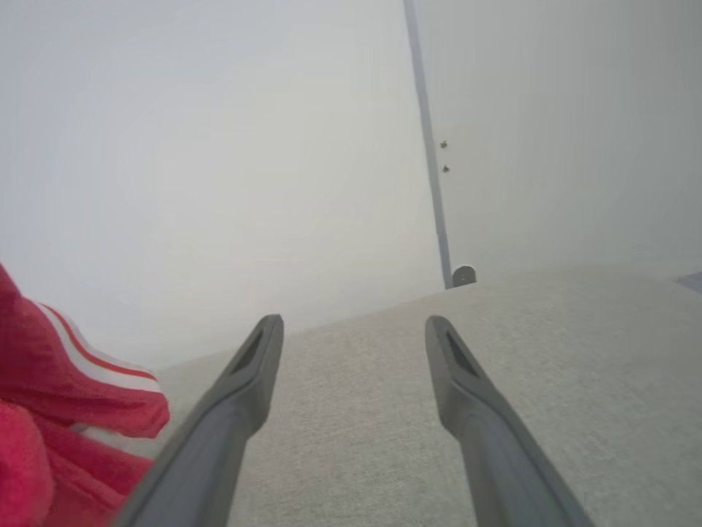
The pale wall seen at (175,146) is how far from the camera? Answer in a sentence.
The depth of the pale wall seen at (175,146) is 0.480 metres.
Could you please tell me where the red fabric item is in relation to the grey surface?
The red fabric item is on the grey surface, over at the left side.
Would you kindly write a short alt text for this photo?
Gripper facing a pale surface, with red fabric nearby
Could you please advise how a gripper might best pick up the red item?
Since it looks like soft fabric, pinch a fold of it firmly and lift slowly so that it doesn't slip or snag.
